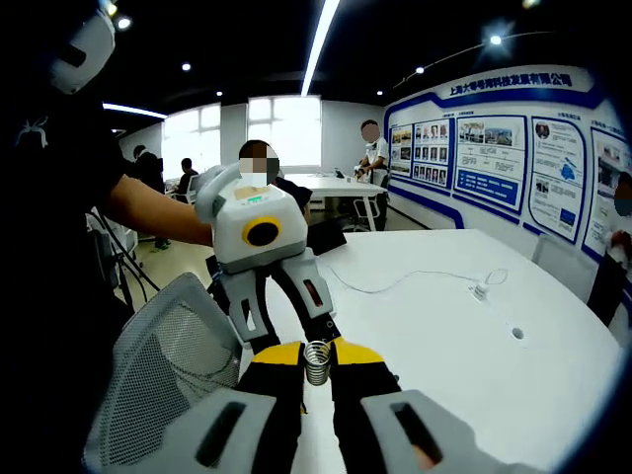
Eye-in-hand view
Tell me the distance from the viewpoint to the spot at pixel (416, 334). Report lengths in feet.
~1.2 feet.

Is the spot at pixel (399, 209) out past 20 feet from the camera? (yes/no)
No.

Does the spot at pixel (358, 111) appear closer to the camera than the spot at pixel (378, 324) in this picture? (yes/no)
No.

